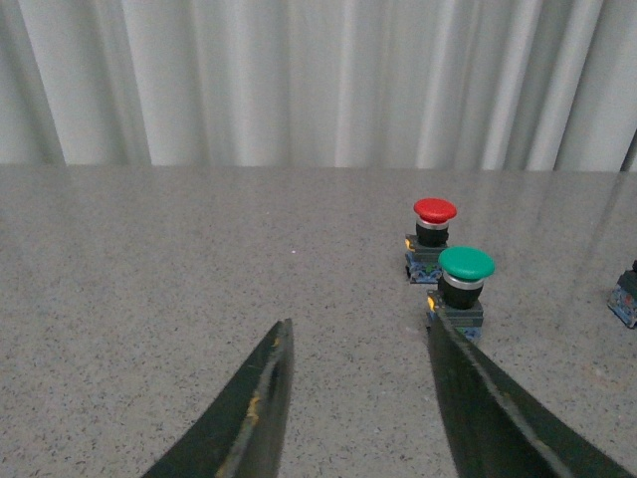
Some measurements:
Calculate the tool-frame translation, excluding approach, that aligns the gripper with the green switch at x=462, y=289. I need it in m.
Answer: It's 0.091 m right and 0.095 m down.
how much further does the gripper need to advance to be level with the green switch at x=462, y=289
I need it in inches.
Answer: 5.7 in from the fingertips.
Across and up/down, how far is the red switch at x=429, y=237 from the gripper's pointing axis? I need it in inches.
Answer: It's 3.6 in right and 4.1 in down.
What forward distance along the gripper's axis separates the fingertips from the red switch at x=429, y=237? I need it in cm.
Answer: 23.6 cm ahead.
